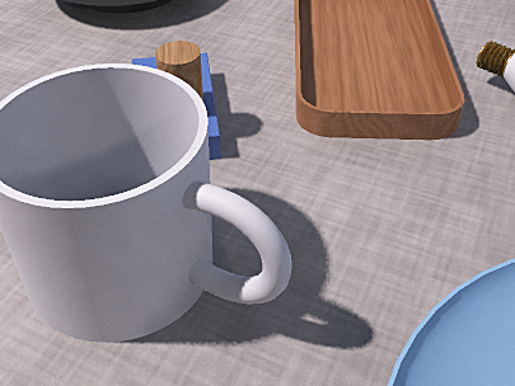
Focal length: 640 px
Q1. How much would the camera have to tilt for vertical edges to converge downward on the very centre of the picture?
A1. 46°.

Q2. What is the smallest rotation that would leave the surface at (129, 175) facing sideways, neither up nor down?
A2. 1°.

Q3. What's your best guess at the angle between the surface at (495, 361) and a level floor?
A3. 26°.

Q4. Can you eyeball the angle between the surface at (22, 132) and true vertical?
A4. 1°.

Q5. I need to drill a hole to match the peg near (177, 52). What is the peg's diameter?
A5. 0.9 inches.

